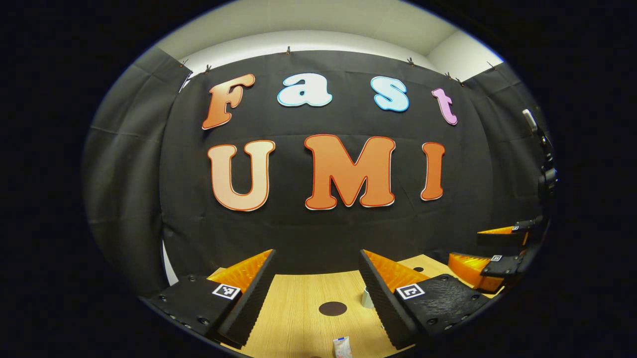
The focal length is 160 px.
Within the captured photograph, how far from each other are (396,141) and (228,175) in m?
0.68

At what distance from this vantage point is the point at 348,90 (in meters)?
0.57

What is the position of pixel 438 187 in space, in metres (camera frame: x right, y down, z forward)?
(0.547, 0.032, 0.576)

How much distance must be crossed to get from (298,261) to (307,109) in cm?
68.3

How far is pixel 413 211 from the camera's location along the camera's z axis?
57.1 centimetres

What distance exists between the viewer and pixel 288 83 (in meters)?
0.57

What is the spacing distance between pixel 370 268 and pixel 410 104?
2.641 feet

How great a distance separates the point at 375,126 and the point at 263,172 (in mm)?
476

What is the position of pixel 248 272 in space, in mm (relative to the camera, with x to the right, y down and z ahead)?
(-49, 73, 88)

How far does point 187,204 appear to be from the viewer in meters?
0.54

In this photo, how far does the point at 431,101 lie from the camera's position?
23.15 inches

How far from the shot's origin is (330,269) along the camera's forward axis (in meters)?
0.56

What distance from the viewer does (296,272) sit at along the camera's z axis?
555mm

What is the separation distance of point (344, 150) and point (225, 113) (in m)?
0.54

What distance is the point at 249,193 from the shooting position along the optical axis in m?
0.54

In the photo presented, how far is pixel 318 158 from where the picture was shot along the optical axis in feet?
1.82

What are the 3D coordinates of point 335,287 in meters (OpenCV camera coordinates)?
(0.066, 0.452, 0.475)

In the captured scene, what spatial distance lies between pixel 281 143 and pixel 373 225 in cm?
49.2
